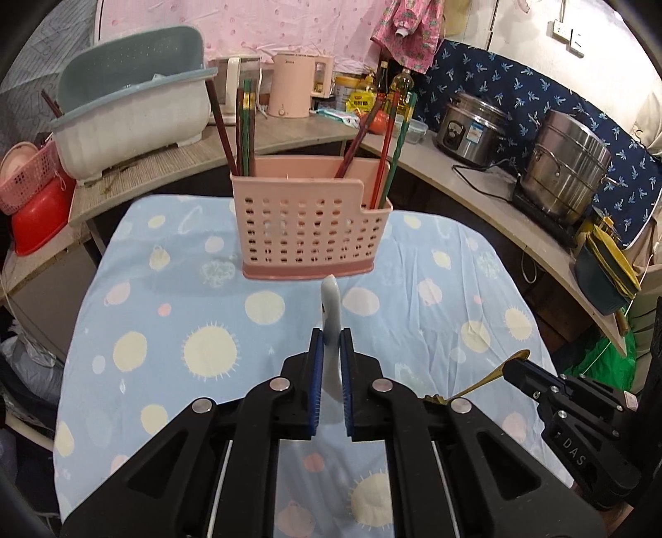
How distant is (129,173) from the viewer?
37.7 cm

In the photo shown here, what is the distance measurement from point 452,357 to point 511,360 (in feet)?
0.467

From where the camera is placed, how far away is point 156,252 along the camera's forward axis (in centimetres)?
31.6

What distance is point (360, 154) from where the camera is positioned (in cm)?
85.1

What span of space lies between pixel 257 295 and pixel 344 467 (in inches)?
8.78

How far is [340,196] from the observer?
261 millimetres

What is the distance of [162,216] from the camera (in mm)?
360

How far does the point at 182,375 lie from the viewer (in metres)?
0.221

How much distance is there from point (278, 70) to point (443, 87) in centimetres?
80.6

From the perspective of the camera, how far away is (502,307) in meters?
0.349

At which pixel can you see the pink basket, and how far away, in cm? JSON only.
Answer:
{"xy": [310, 224], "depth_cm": 28.1}

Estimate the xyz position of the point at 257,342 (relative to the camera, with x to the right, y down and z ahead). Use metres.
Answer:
(-0.082, 0.081, 0.268)

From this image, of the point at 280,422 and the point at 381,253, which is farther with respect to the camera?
the point at 381,253

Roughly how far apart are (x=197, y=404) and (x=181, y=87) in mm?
572

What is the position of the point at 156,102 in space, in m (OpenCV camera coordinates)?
(-0.354, -0.335, 0.339)

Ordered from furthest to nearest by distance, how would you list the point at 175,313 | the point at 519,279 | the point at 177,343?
1. the point at 519,279
2. the point at 175,313
3. the point at 177,343

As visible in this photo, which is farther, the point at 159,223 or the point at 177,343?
the point at 159,223

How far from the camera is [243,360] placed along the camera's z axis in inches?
9.84

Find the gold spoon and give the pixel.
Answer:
(488,379)
